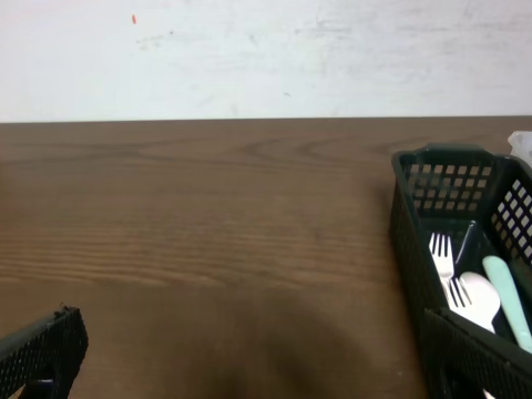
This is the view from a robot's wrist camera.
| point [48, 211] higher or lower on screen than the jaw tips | higher |
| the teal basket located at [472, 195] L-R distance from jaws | 24.7 cm to the right |
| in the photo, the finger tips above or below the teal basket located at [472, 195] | below |
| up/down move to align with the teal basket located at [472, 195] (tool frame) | 9.5 cm down |
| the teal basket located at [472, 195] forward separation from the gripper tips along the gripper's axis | 28.5 cm |
